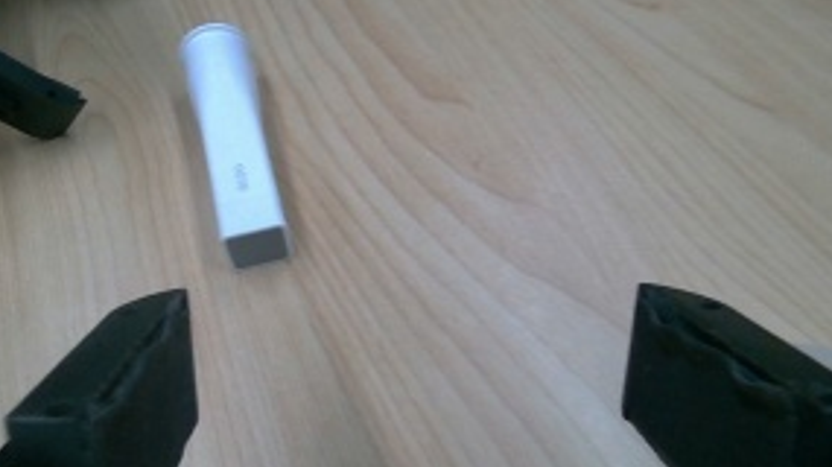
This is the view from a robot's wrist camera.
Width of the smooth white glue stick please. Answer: 19 mm
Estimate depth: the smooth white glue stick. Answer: 214 mm
